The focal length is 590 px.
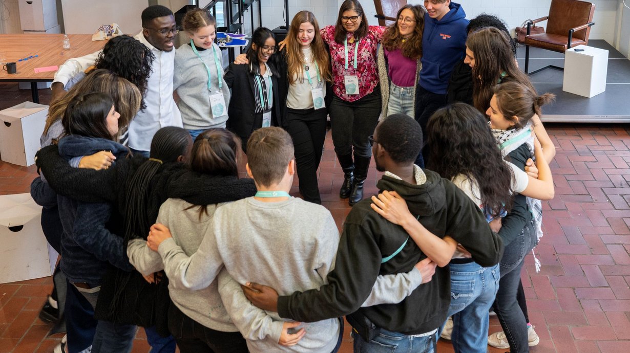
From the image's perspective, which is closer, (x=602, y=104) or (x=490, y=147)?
(x=490, y=147)

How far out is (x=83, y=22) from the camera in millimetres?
8289

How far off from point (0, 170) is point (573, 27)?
688 centimetres

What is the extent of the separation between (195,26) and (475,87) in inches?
66.4

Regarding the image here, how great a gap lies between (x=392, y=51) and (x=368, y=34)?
22 centimetres

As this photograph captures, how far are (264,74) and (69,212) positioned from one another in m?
2.03

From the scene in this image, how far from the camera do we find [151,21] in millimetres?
3383

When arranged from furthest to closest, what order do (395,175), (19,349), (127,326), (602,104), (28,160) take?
(602,104), (28,160), (19,349), (127,326), (395,175)

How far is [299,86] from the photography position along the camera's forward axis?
4172mm

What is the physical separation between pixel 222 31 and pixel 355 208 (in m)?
4.95

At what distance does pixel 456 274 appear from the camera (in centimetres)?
216

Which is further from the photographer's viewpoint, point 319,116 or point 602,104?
point 602,104

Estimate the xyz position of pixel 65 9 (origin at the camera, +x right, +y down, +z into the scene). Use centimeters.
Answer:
(-344, -231, 820)

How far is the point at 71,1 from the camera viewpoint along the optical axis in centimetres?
820

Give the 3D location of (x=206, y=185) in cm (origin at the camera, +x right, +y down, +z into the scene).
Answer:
(-36, 3, 195)

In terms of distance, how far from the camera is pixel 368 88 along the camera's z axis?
4.24 meters

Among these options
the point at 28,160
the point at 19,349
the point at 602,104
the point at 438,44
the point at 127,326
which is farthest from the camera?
the point at 602,104

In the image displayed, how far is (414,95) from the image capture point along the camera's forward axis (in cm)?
414

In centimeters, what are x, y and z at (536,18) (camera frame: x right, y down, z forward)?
(364, -260, 975)

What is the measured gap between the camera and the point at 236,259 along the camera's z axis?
1806 millimetres

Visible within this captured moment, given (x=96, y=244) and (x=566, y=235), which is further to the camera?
(x=566, y=235)

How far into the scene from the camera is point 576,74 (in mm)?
6961

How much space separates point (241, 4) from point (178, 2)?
123 cm
